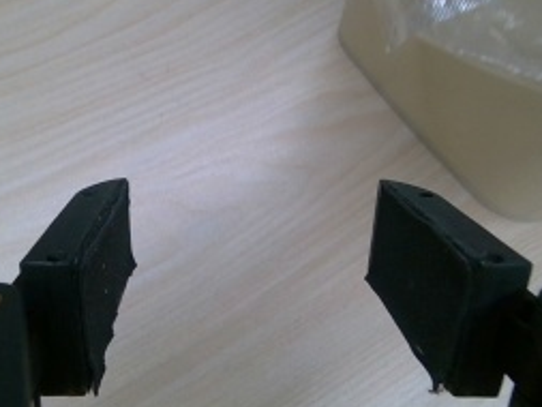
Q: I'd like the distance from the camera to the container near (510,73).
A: 5.8 inches.
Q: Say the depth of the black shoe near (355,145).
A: No black shoe in view, so I can't say.
